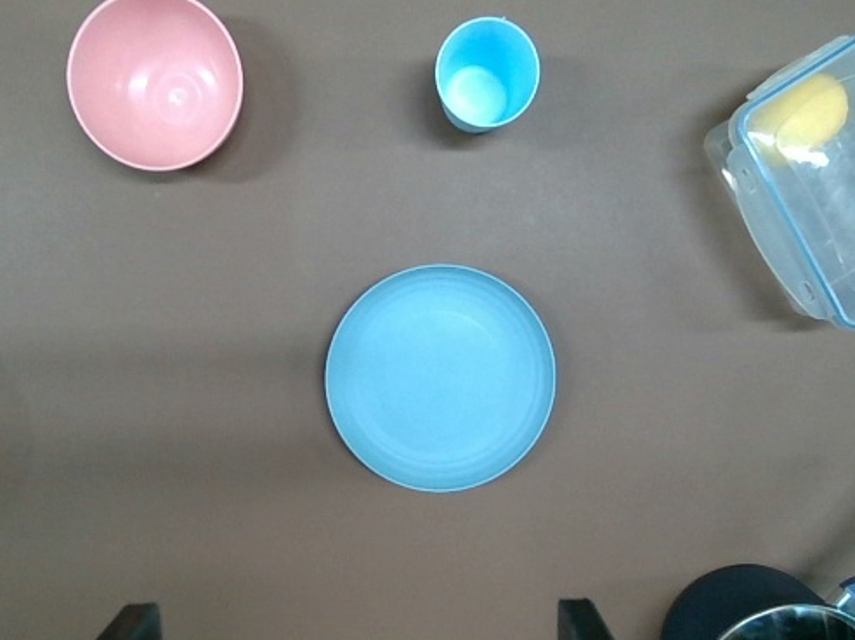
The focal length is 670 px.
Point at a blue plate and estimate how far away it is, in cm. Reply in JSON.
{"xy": [443, 363], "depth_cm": 59.7}
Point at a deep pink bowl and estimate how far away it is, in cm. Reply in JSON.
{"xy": [153, 63], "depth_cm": 54.3}
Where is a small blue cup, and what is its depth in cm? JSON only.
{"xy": [489, 63], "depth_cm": 54.3}
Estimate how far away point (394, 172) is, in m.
0.576
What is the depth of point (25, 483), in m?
0.616
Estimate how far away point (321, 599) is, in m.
0.636
